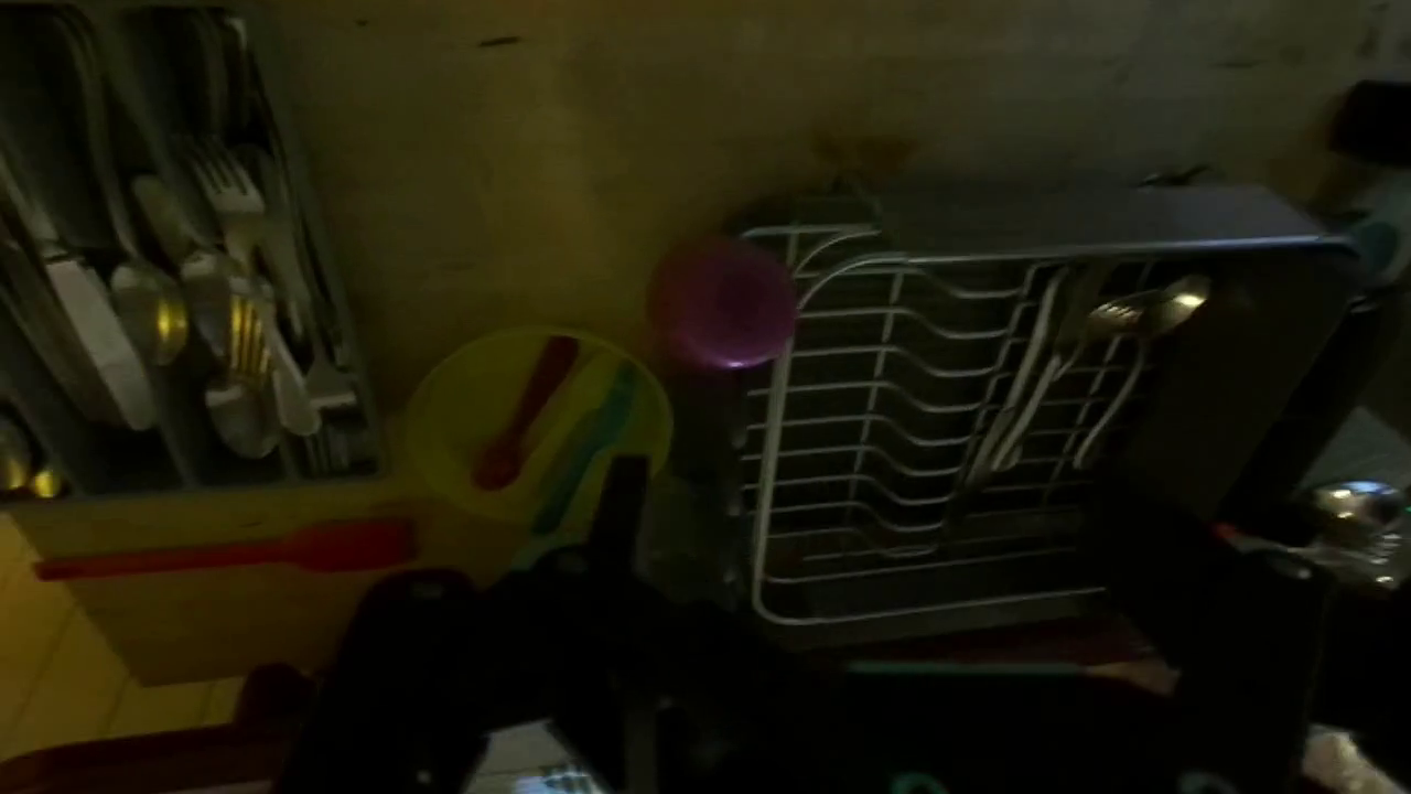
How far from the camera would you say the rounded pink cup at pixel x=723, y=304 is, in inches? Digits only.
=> 15.3
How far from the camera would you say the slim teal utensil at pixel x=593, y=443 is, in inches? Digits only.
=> 23.5
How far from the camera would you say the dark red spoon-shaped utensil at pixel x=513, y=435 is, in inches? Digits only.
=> 23.0
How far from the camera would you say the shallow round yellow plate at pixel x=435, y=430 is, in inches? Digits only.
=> 22.6
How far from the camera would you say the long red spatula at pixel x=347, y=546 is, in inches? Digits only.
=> 24.8
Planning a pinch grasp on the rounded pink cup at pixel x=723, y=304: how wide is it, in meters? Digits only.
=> 0.076
